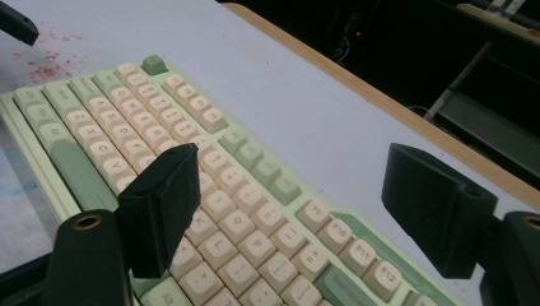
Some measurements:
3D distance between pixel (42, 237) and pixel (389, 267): 212 mm
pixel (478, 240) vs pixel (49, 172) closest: pixel (478, 240)
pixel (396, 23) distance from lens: 1511 mm
